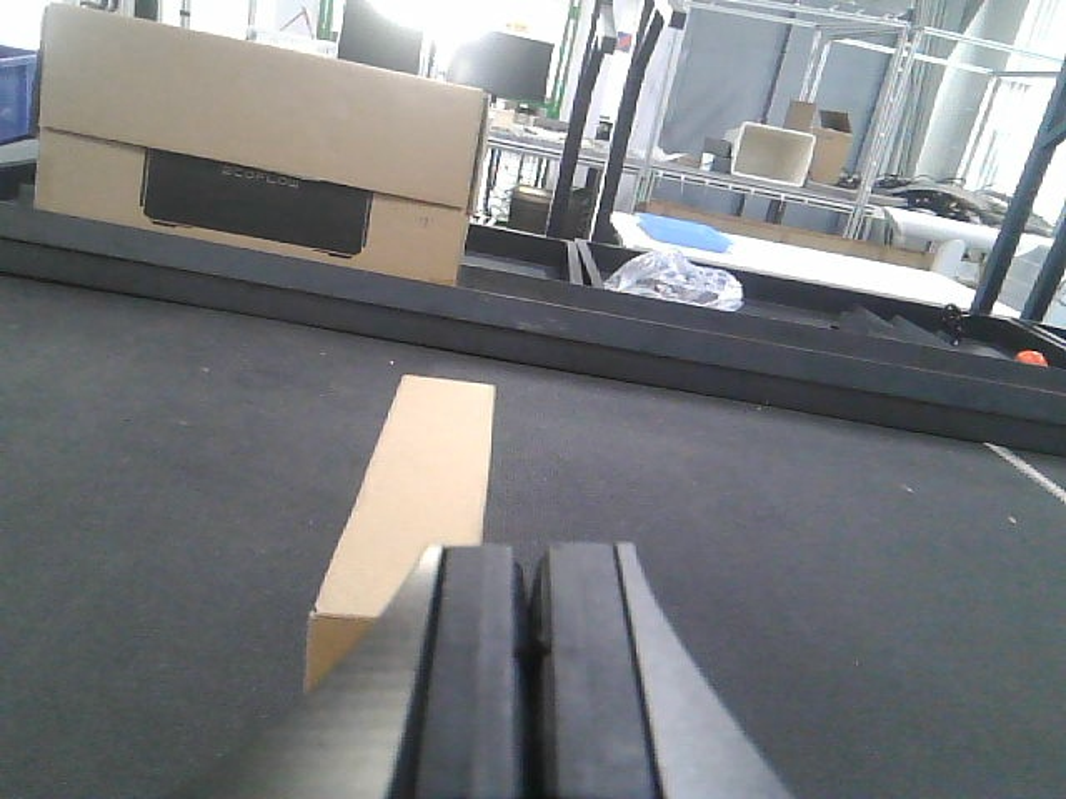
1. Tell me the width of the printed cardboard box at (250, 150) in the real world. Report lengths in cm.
approx. 21.9 centimeters
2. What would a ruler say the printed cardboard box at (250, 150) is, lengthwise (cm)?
approx. 46.3 centimeters
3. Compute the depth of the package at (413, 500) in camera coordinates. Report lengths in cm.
approx. 34.3 centimeters
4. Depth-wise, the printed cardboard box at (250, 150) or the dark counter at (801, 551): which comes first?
the dark counter
